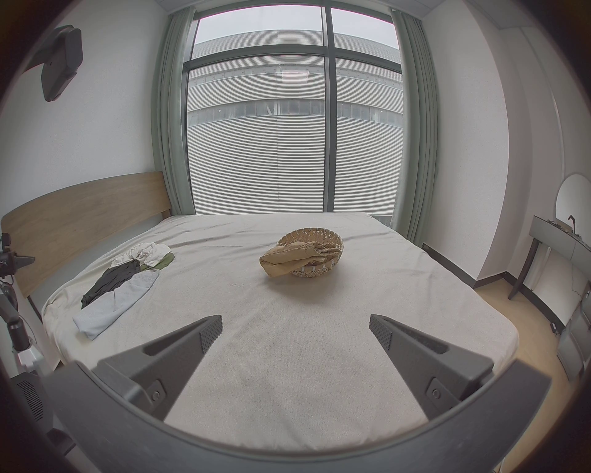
Query: From where this photo was taken, how far away is the spot at pixel (203, 258)?
1. 68.0 centimeters 2. 96.9 centimeters
Result: 1.
Query: Between the spot at pixel (336, 112) and the spot at pixel (371, 250), which is at greater depth?
1. the spot at pixel (371, 250) 2. the spot at pixel (336, 112)
Result: 2.
Query: How much farther than the spot at pixel (350, 300) is the spot at pixel (289, 132) from the camera?
1. 84.0 centimeters 2. 40.2 centimeters 3. 19.2 centimeters
Result: 1.
Query: How far from the camera would you say the spot at pixel (303, 168) is?
1. 96.2 centimeters 2. 142.3 centimeters 3. 65.0 centimeters
Result: 2.
Query: Tell me how far into the scene the spot at pixel (314, 167) sits, measured from the camera.
1. 522.0 centimeters 2. 74.6 centimeters 3. 272.9 centimeters 4. 142.7 centimeters
Result: 4.
Query: What's the spatial distance between the spot at pixel (289, 132) and the spot at pixel (371, 250)?
1. 263.8 centimeters 2. 57.9 centimeters 3. 123.6 centimeters 4. 27.1 centimeters
Result: 3.
